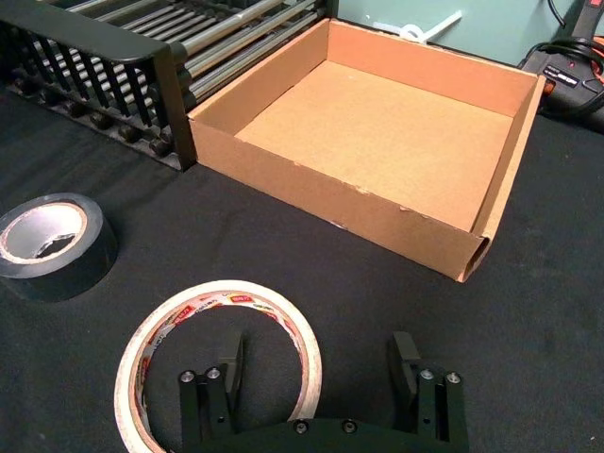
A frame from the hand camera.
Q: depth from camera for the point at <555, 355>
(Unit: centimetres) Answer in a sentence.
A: Relative to the camera, the point at <555, 355> sits at a depth of 18.4 cm.
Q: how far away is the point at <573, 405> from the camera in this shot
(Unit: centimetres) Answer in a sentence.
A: From the viewpoint of this photo, the point at <573, 405> is 16.9 cm away.
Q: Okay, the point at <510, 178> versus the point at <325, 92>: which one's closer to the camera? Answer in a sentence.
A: Weighing the point at <510, 178> against the point at <325, 92> for camera distance, the nearer is the point at <510, 178>.
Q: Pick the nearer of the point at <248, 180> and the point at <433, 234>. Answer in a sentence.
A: Comparing the point at <248, 180> with the point at <433, 234>, the nearer to the camera is the point at <433, 234>.
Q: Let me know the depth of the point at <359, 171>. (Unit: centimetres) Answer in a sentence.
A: In this image, the depth of the point at <359, 171> is roughly 27.0 cm.
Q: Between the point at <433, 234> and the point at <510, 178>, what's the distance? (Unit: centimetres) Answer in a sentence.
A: As the crow flies, the point at <433, 234> to the point at <510, 178> is 5.9 cm.
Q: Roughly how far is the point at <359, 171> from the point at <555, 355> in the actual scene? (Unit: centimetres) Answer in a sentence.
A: The estimated distance from the point at <555, 355> to the point at <359, 171> is 16.1 cm.
